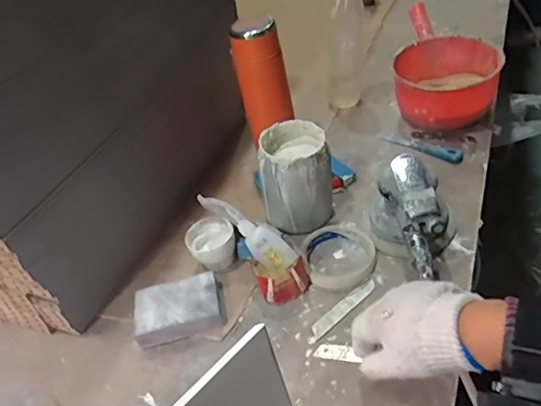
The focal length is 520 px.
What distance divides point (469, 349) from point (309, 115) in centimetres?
65.2

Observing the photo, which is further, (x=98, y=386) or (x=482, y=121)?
(x=482, y=121)

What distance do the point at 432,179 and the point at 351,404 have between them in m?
0.275

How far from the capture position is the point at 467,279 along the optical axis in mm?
584

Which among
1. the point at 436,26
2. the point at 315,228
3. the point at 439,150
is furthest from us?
the point at 436,26

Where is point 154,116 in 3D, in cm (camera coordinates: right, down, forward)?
(-18.9, -14.0, 85.8)

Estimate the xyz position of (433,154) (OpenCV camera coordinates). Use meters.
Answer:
(0.243, -0.073, 0.763)

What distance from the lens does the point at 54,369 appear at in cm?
59.9

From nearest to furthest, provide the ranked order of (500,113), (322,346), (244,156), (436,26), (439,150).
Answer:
(322,346), (439,150), (244,156), (500,113), (436,26)

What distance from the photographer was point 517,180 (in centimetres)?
187.1

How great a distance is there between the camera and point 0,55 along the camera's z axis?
806 mm

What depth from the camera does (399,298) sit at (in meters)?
0.436

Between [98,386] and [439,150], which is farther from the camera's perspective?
[439,150]

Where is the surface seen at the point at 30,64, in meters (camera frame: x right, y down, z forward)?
(-0.370, -0.212, 0.821)

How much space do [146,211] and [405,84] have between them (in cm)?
45.2

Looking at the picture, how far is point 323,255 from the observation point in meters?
0.655

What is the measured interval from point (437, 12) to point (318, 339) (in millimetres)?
1008

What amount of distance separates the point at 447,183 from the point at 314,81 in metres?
0.356

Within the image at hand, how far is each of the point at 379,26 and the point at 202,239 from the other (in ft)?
2.522

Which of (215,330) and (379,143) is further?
(379,143)

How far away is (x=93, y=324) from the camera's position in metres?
0.637

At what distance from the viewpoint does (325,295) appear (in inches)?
23.85

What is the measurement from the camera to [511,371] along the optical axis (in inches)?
14.18
